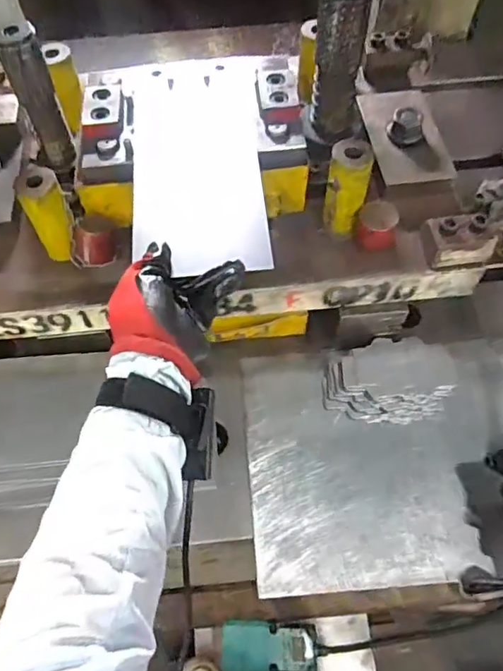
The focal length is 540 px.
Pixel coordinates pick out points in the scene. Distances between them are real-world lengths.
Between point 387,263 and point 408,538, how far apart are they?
11.06 inches

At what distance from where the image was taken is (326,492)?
57.4cm

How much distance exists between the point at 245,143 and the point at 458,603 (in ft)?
4.093

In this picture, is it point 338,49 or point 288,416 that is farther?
point 288,416

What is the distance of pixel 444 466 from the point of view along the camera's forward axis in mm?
594

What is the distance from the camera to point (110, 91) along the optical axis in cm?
56.9

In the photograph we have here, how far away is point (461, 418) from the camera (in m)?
0.613

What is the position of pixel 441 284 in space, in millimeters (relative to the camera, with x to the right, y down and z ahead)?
(199, -54, 575)

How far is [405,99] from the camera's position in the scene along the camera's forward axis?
65.0 cm

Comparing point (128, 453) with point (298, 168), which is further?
point (298, 168)

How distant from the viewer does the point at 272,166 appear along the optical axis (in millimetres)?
540

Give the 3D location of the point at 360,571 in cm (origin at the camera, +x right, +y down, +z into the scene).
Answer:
(10.6, 23.1, 53.9)

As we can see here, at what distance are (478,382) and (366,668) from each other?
911 mm

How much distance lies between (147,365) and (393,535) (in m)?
0.340

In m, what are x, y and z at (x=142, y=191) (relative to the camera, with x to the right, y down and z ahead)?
(-0.103, -0.136, 0.509)

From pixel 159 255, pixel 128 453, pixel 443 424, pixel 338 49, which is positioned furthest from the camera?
pixel 443 424

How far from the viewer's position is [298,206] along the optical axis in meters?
0.590

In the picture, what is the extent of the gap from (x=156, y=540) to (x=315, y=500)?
26.7 centimetres

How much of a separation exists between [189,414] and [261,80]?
1.243ft

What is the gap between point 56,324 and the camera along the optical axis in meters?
0.570

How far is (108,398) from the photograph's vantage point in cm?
37.0

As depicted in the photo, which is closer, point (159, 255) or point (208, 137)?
point (159, 255)

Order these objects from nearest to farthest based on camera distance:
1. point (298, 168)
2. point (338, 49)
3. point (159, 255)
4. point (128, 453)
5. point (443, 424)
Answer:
point (128, 453) → point (159, 255) → point (338, 49) → point (298, 168) → point (443, 424)
